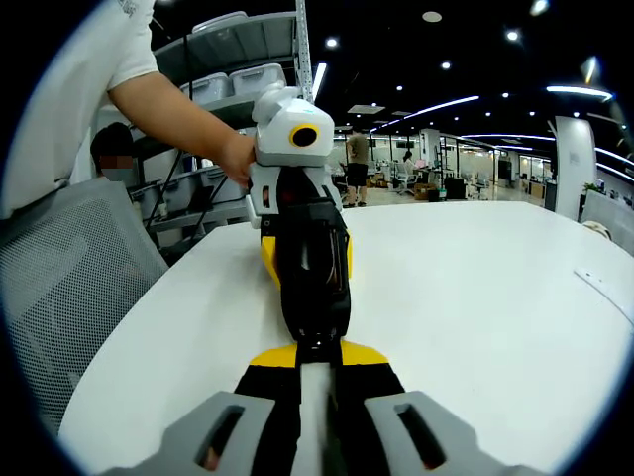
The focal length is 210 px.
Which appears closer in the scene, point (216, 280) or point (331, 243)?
point (331, 243)

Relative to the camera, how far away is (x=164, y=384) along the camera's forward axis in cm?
8.7

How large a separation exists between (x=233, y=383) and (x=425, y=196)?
4.645m

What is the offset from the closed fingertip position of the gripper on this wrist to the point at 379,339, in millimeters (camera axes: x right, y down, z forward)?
(36, 2, 2)

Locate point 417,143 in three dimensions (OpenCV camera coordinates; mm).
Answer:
(2824, -2950, 5088)

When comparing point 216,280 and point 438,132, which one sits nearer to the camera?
point 216,280

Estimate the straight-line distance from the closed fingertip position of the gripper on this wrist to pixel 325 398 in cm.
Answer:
4.0

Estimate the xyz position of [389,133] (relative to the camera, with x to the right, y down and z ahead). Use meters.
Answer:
(1.994, -3.194, 5.150)

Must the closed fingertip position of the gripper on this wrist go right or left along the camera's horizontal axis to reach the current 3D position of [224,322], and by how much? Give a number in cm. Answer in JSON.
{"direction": "left", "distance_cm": 8.4}

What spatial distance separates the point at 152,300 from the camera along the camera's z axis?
181 millimetres

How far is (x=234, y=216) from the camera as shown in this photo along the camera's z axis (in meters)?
0.934

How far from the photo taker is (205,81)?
0.766 m

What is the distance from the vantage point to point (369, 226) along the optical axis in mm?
362

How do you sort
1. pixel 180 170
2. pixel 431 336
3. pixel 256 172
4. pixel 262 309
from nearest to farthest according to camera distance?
pixel 431 336
pixel 262 309
pixel 256 172
pixel 180 170

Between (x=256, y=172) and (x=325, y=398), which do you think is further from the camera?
(x=256, y=172)

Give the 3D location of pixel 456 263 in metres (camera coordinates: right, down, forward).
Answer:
(0.159, 0.021, 0.208)

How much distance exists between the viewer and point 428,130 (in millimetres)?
4625

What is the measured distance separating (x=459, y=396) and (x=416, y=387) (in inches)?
1.06

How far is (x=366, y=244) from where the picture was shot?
285mm

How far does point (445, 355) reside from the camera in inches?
4.01

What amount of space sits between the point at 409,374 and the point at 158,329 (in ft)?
0.670

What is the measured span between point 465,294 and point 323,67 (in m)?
3.555

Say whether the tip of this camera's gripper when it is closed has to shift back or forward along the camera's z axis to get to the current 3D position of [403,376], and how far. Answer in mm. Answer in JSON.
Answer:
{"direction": "back", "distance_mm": 30}

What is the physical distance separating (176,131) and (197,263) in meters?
0.199

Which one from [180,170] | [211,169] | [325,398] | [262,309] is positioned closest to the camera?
[325,398]

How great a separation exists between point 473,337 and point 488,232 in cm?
27.6

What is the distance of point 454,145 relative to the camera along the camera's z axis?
183.99 inches
